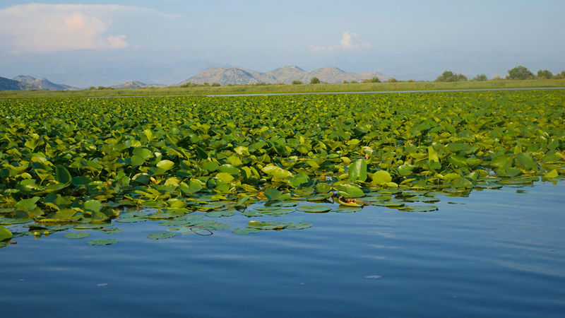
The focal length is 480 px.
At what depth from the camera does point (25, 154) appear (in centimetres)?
745

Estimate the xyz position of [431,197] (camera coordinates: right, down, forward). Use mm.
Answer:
(1814, 468, 5871)

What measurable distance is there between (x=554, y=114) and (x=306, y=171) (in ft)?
39.8

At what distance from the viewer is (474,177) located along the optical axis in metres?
6.39

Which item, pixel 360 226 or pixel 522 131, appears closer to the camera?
pixel 360 226

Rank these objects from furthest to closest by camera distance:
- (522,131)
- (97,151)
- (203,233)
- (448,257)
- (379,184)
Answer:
(522,131) > (97,151) > (379,184) > (203,233) > (448,257)

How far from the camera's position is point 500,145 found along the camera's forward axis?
8867 millimetres

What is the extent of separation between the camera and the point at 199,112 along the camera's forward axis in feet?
64.6

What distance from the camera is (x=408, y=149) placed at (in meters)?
7.70

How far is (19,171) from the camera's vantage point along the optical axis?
5914 millimetres

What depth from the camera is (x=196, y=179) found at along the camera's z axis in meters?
5.95

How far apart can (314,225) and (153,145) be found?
4536mm

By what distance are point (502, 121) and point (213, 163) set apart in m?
9.32

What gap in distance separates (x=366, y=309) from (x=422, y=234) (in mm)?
1768

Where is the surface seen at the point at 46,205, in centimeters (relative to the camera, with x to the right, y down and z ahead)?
(-254, 50, 521)

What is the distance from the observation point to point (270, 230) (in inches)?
181

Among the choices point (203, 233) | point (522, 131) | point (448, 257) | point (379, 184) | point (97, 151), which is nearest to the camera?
point (448, 257)

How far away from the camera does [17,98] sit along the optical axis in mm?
52250

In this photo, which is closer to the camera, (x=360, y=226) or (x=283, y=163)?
(x=360, y=226)

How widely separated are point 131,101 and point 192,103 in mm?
8353

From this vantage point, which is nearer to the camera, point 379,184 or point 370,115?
point 379,184

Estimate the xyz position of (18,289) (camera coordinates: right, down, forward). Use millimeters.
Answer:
(-1811, 892, 3311)

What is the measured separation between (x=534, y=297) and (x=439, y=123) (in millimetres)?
10522
